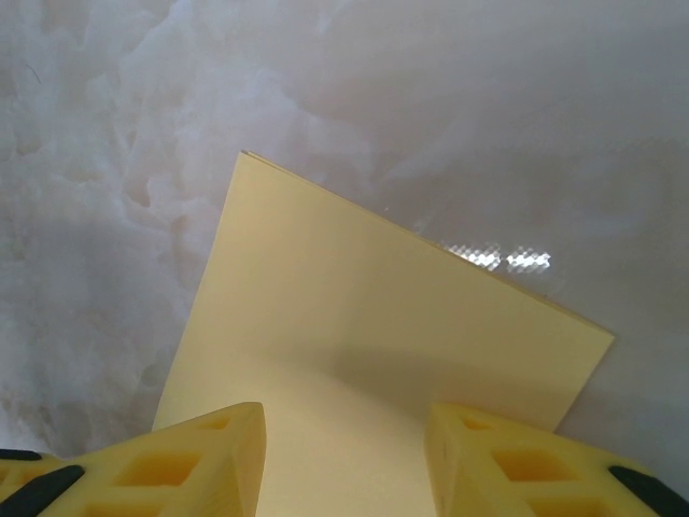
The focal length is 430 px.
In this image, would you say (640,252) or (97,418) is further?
(97,418)

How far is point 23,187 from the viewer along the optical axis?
172 mm

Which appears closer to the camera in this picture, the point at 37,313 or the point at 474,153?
the point at 474,153

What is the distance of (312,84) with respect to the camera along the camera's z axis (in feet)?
0.33

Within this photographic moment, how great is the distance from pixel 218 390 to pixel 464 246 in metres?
0.09

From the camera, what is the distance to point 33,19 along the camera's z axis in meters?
0.16

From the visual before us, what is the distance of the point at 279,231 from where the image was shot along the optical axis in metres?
0.11

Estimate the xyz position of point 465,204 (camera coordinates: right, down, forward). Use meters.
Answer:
(0.025, -0.012, 0.087)

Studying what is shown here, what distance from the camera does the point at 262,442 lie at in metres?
0.09

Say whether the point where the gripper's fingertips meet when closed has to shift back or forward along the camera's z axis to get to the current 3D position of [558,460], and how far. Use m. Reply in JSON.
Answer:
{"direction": "back", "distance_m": 0.027}

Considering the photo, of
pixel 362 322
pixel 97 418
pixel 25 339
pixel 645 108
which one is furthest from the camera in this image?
pixel 25 339

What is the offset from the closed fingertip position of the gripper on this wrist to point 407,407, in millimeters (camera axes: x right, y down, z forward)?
(14, -2, 4)

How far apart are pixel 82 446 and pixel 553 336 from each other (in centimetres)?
17.9

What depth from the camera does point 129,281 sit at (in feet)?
0.47

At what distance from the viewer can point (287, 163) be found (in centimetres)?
10.7

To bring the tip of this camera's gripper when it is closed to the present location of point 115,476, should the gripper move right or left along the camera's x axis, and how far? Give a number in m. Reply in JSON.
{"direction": "left", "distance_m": 0.035}

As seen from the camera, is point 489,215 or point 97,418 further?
point 97,418

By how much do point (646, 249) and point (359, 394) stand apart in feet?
0.22

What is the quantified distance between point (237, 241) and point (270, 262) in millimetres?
13

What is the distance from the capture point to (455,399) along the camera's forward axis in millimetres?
91

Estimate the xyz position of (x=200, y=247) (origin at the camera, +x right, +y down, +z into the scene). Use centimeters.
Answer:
(-4.3, -0.5, 12.5)

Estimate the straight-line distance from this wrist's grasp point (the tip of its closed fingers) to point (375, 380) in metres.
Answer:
0.01

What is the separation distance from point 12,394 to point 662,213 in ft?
0.82

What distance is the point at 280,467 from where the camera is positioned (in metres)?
0.12

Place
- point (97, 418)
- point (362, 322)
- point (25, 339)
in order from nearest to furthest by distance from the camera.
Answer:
1. point (362, 322)
2. point (97, 418)
3. point (25, 339)

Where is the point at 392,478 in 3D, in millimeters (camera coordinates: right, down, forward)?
(11, 52, 101)

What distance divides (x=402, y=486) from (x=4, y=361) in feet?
0.64
